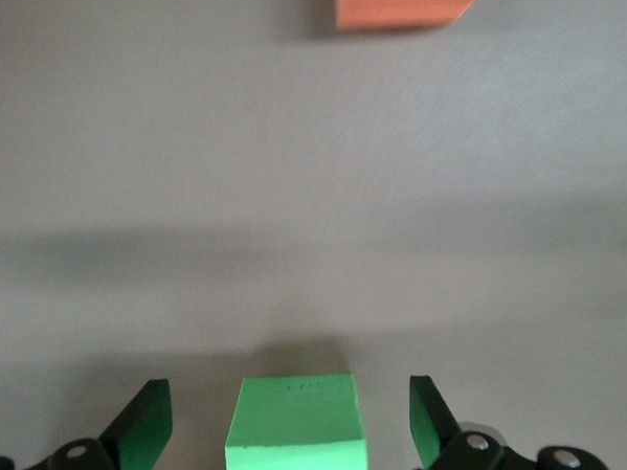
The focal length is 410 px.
Operator: How far away from the viewer does the green cube at (293,430) sit?
Robot: approx. 0.171 metres
Operator: How far away from the viewer does the point at (54,412) sit?
Robot: approx. 0.228 metres
Operator: How far away from the viewer does the point at (374,253) sit?
Robot: approx. 0.217 metres
Operator: How far away from the viewer does the point at (617,442) sit?
Robot: approx. 0.236 metres
Operator: How far away from the viewer does the point at (57,222) sit?
Robot: approx. 0.212 metres
